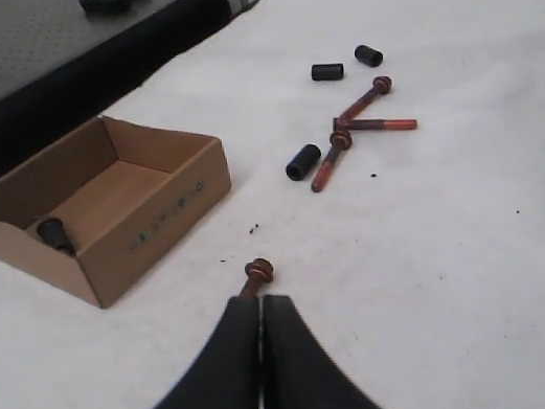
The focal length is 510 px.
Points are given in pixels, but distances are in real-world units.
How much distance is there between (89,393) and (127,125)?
251 millimetres

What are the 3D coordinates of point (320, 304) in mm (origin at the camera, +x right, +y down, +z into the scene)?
(30, 62, 324)

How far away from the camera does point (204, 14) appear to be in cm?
85.1

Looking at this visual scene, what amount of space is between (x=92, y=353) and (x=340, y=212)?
198 mm

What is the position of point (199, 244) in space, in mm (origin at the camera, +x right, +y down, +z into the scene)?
(-56, 30, 391)

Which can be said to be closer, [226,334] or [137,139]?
[226,334]

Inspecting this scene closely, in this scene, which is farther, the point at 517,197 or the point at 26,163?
the point at 26,163

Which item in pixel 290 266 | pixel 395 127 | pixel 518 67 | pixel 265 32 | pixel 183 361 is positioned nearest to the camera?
pixel 183 361

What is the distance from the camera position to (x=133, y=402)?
0.29 m

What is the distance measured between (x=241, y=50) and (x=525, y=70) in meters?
0.36

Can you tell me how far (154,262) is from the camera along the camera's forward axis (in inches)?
14.81

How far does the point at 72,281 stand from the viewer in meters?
0.35

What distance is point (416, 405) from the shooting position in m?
0.26

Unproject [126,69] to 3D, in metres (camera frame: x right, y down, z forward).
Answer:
(-0.205, -0.189, 0.715)

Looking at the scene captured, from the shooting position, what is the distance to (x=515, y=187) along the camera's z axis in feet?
1.25

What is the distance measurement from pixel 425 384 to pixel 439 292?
6.4 centimetres

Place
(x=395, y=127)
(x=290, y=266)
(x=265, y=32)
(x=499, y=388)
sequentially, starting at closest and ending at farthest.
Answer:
1. (x=499, y=388)
2. (x=290, y=266)
3. (x=395, y=127)
4. (x=265, y=32)

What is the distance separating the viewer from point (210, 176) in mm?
415

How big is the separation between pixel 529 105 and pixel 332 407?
0.46 m

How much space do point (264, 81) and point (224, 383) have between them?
22.14 inches

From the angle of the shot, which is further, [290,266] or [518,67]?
[518,67]

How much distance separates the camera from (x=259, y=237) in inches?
15.18

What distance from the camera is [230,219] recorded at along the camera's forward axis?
41.0 cm
